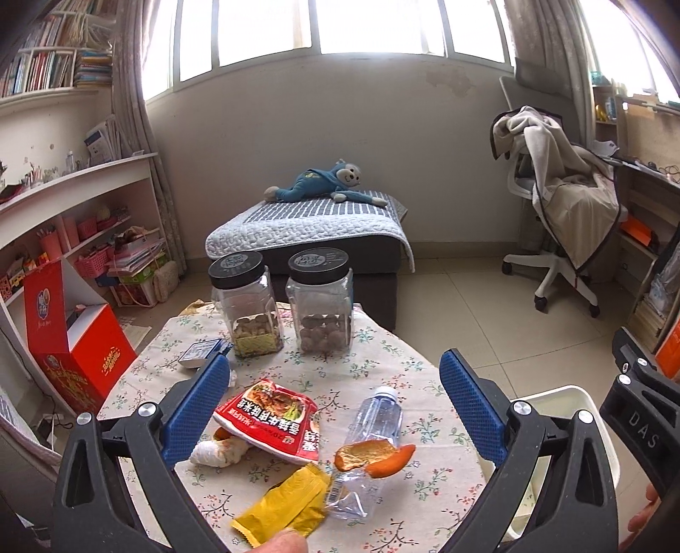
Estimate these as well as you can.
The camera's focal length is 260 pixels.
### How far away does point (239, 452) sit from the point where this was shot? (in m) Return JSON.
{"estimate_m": 0.255}

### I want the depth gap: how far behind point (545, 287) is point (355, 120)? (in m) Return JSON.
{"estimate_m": 0.186}

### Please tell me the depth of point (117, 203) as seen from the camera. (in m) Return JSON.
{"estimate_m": 1.033}

